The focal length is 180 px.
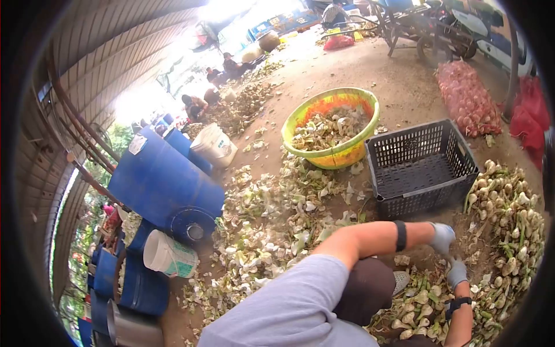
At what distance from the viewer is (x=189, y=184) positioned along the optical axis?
3.393ft

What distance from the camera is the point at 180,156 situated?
1.07m

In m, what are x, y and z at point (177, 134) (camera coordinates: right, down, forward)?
(-1.061, -0.359, 1.491)

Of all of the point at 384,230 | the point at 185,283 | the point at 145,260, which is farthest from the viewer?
the point at 185,283

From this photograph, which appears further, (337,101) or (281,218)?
(337,101)

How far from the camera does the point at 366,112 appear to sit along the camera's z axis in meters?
0.98

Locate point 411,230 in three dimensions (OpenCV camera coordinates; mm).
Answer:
(257, 122, 283)

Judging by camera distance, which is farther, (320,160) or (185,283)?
(185,283)

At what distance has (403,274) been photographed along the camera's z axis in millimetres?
464

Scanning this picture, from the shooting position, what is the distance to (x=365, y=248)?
278 millimetres

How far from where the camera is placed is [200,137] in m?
1.50

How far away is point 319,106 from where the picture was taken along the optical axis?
116.9 centimetres

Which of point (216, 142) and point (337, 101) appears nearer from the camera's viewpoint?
point (337, 101)

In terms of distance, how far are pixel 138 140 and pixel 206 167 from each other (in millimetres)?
966

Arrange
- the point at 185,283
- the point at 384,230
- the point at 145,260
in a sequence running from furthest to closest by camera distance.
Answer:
the point at 185,283 → the point at 145,260 → the point at 384,230

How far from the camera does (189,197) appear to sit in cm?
102.7

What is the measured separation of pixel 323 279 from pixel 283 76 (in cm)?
279.1

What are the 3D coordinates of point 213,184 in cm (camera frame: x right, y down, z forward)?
(-55.9, 10.4, 128.8)

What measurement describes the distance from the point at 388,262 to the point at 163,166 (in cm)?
128.9

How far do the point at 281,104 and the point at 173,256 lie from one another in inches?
69.03

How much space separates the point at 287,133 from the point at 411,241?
0.91m

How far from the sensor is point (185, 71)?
9518 mm

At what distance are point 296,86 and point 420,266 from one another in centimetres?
210.9
